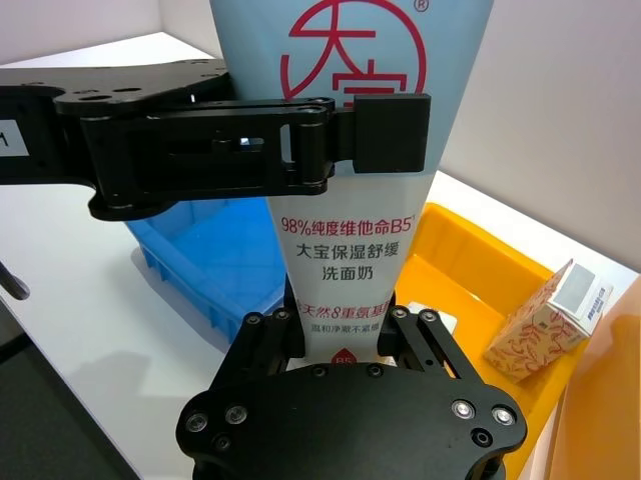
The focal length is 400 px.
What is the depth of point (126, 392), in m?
0.301
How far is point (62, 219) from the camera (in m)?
0.418
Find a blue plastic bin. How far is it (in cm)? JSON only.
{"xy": [214, 249], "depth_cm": 41.1}
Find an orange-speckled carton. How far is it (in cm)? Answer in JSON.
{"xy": [559, 315], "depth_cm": 27.4}
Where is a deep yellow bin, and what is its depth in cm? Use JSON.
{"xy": [462, 272], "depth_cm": 40.3}
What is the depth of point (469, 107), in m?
0.506
